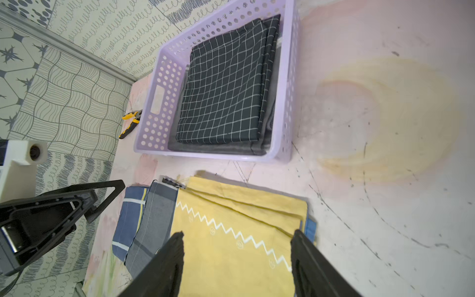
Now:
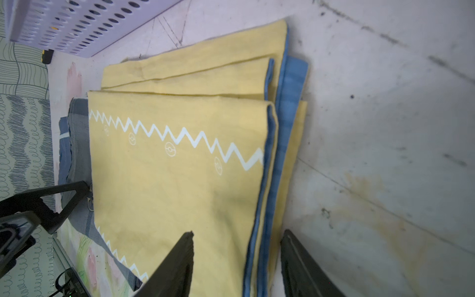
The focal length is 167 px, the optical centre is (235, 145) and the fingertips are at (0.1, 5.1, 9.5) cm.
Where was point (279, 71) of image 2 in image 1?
[304, 226]
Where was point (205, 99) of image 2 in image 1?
[267, 226]
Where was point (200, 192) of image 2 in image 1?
[258, 276]
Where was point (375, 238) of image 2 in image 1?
out of view
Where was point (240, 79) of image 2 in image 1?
[286, 225]
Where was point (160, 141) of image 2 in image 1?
[233, 238]
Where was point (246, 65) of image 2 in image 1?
[289, 218]
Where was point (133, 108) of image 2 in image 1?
[218, 214]
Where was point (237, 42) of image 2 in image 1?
[283, 201]
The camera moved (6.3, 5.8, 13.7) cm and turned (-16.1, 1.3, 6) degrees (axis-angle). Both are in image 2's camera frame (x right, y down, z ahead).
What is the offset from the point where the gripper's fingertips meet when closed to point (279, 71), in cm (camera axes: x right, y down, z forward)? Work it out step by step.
Match in image 1: (304, 226)
Lens distortion: small, but non-square pixels can throw off triangulation
Estimated depth: about 8.6 cm
Right of the camera: about 2.3 cm
Down from the camera: about -3.5 cm
From the fingertips = (right, down, depth) - fingertips = (2.3, -3.5, 8.6) - (0.1, 5.1, 9.5) = (2.2, -8.6, -0.9) cm
Between the fingers? no
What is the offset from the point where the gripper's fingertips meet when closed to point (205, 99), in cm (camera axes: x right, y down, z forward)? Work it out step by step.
Match in image 1: (267, 226)
Lens distortion: small, but non-square pixels can throw off triangulation
Estimated depth: about 10.6 cm
Right of the camera = (x - centre x) * depth / focal length = (205 - 235) * 10.6 / 167 = -1.9 cm
Down from the camera = (y - centre y) * depth / focal length = (99 - 145) * 10.6 / 167 = -2.9 cm
From the fingertips = (right, down, depth) - fingertips = (-1.9, -2.9, 10.6) - (0.1, 5.1, 9.5) = (-2.0, -8.0, 1.1) cm
Between the fingers? no
